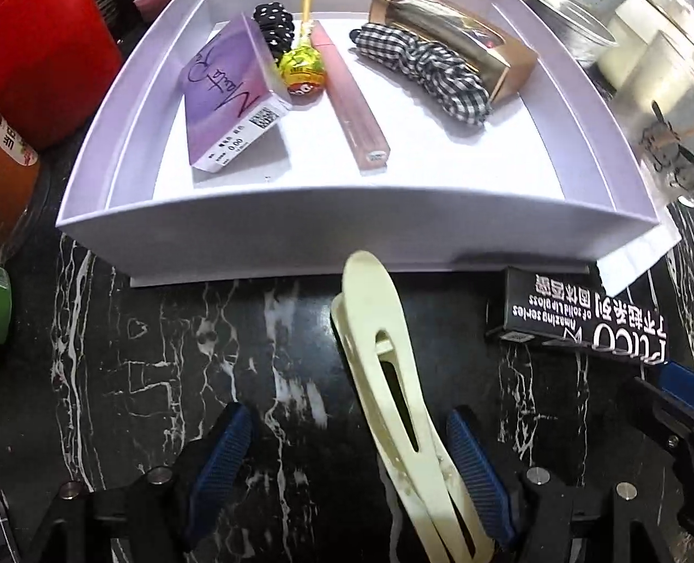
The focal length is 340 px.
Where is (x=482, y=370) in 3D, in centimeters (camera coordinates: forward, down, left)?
(12.5, 3.5, -5.6)

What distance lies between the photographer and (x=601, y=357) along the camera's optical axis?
13.0 centimetres

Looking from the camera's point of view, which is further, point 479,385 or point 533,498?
point 479,385

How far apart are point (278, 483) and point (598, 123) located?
0.218 metres

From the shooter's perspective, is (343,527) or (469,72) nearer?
(343,527)

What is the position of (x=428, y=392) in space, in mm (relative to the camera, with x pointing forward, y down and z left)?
(122, 42, -31)

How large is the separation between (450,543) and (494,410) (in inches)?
2.23

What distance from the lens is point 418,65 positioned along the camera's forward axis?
146 mm

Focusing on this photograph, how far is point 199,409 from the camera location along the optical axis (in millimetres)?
115

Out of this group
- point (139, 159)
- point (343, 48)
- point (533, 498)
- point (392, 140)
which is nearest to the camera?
point (533, 498)

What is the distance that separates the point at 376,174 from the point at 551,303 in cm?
9.3

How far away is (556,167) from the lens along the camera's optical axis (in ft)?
0.515

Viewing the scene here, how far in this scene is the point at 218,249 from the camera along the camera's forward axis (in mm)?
106

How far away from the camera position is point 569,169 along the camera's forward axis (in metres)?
0.146

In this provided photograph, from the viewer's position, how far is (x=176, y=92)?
0.151 meters

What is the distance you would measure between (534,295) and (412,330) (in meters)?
0.051

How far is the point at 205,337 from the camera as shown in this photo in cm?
12.4
